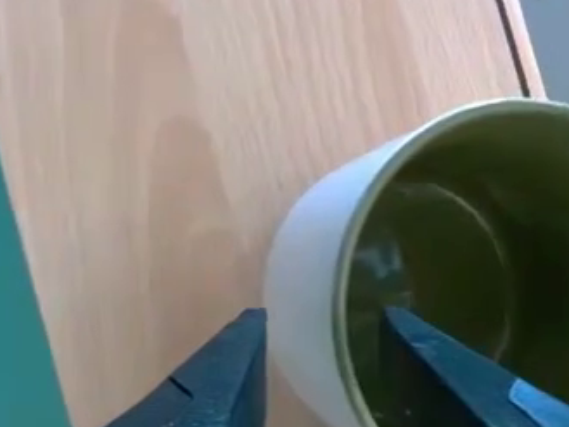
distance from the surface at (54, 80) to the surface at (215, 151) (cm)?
Roughly 6.1 centimetres.

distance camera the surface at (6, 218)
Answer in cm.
Roughly 23.8 centimetres.

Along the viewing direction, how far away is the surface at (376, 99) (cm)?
Roughly 22.2 centimetres.

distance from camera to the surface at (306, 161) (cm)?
Roughly 21.5 centimetres.

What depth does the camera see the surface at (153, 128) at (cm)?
Roughly 20.6 centimetres.

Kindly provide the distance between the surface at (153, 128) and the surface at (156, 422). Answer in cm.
Roughly 15.7 centimetres.

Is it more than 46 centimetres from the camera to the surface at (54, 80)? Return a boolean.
False

